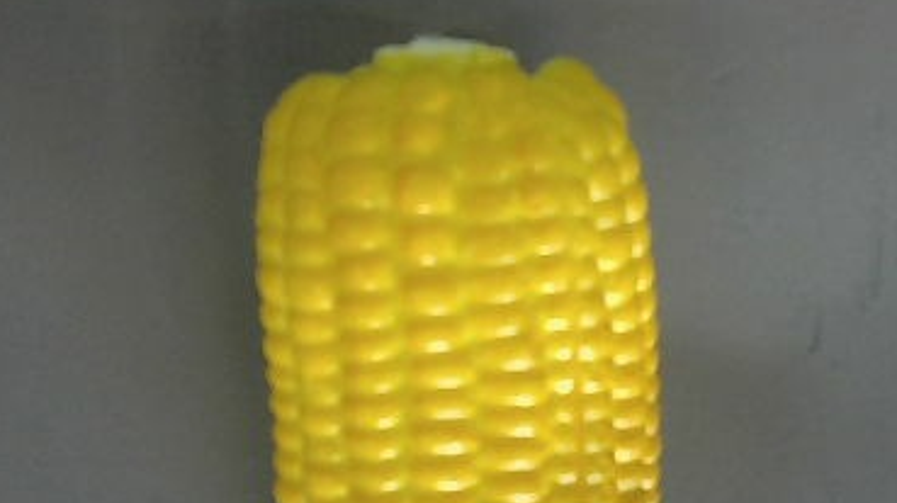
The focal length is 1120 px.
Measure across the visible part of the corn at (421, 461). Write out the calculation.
Actual size ≈ 4.8 cm
Endpoints: (279, 466), (658, 454)
Apparent size = sqrt((658 - 279)^2 + (466 - 454)^2) = 379 px
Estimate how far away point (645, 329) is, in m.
0.143
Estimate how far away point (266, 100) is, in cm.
16.5
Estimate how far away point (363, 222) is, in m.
0.127
